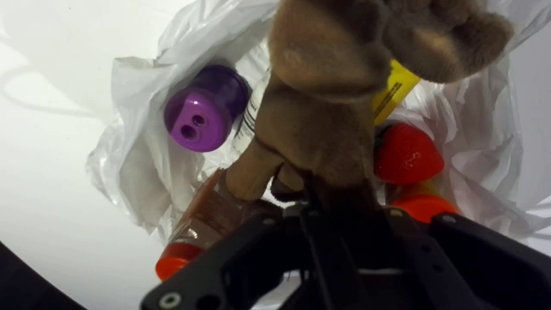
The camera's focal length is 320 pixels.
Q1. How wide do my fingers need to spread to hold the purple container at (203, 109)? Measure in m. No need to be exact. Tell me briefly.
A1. Edge to edge, the purple container at (203, 109) spans 0.04 meters.

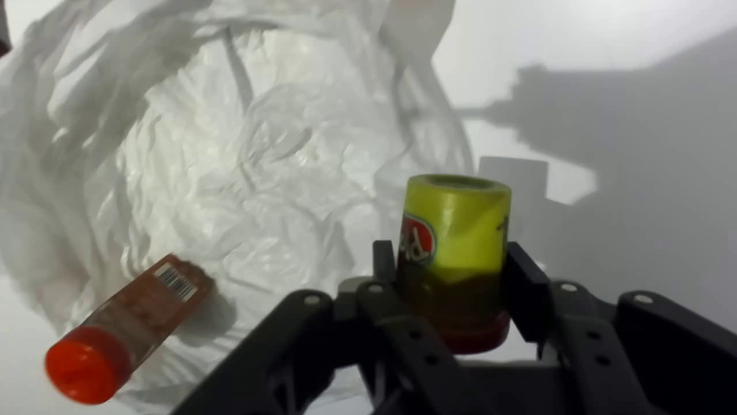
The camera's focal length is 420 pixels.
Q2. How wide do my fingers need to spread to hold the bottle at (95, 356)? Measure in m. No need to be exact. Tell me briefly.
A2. Edge to edge, the bottle at (95, 356) spans 0.04 meters.

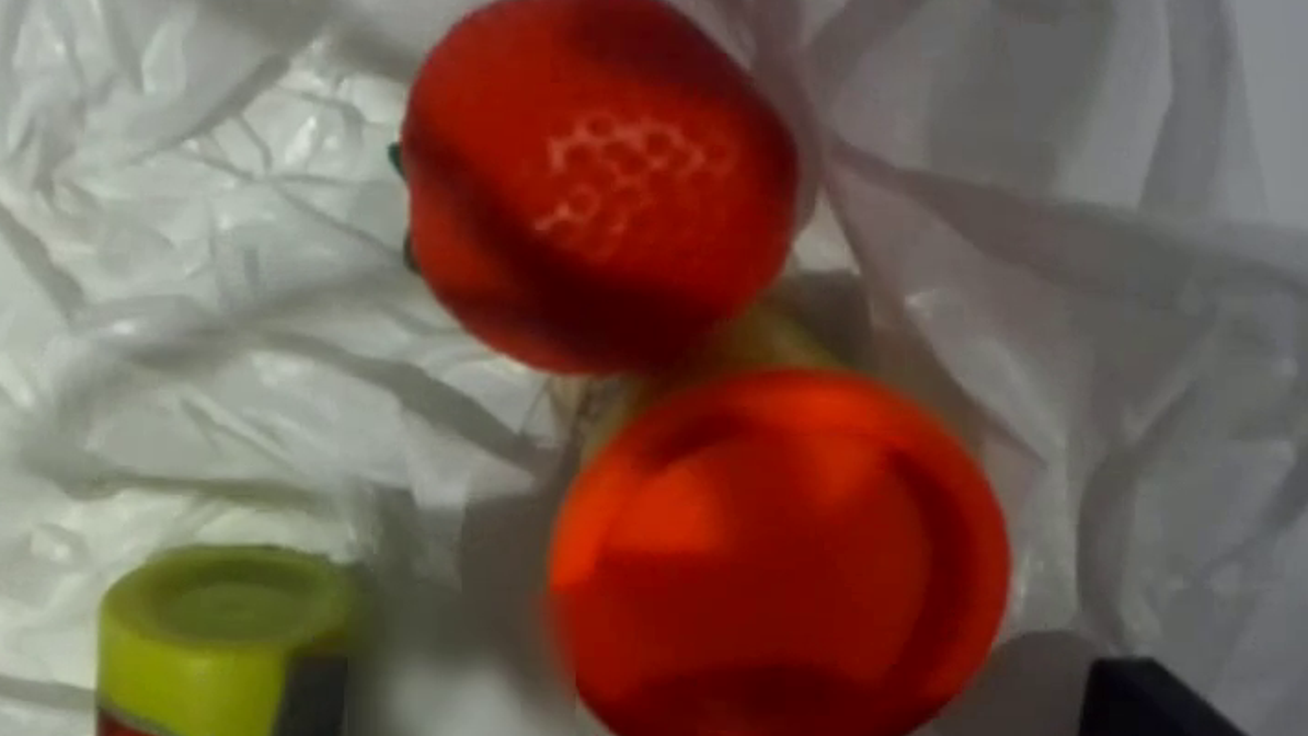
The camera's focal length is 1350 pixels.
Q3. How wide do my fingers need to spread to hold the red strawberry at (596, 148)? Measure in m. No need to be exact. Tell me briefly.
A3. Edge to edge, the red strawberry at (596, 148) spans 0.04 meters.

